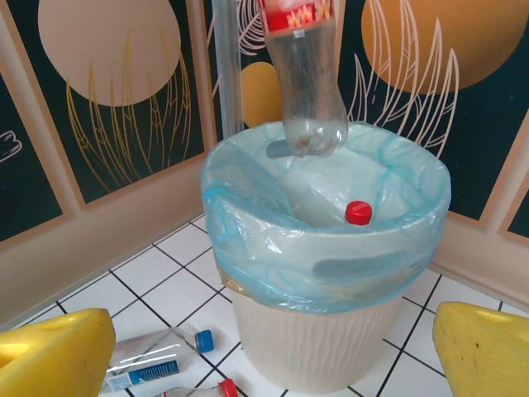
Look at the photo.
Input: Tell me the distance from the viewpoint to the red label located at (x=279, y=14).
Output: 24.6 cm
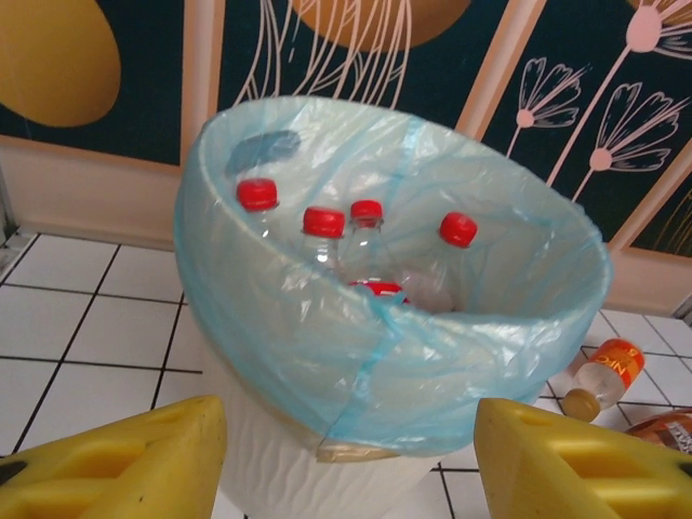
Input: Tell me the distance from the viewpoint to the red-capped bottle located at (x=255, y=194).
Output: 32.9 cm
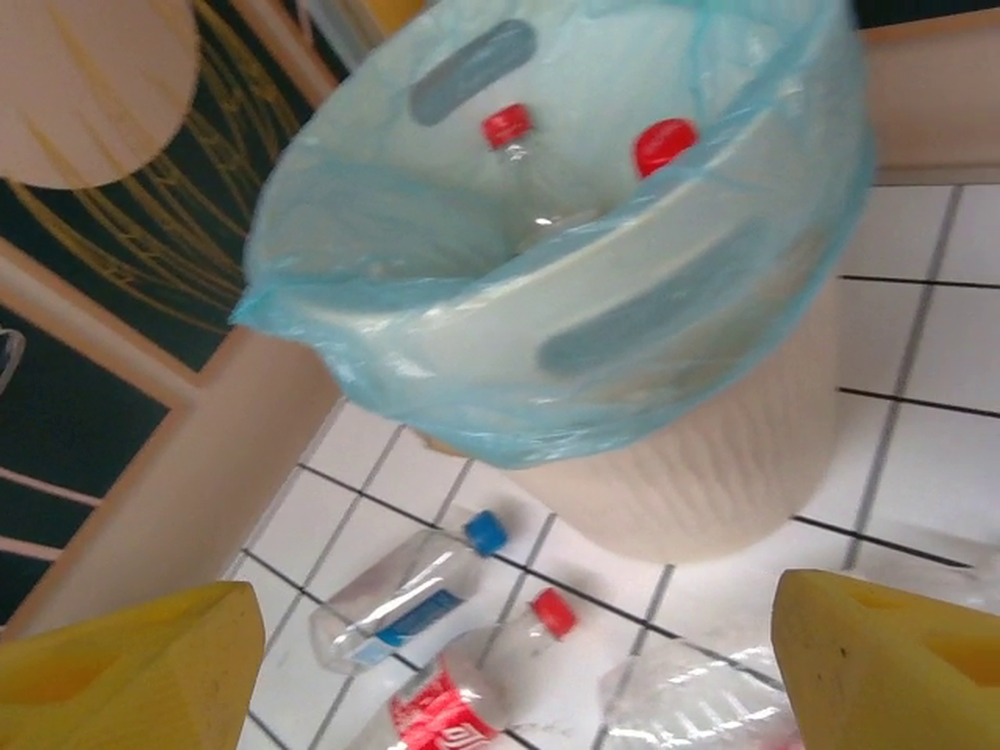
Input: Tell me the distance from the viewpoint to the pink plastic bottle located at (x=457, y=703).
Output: 36.9 cm
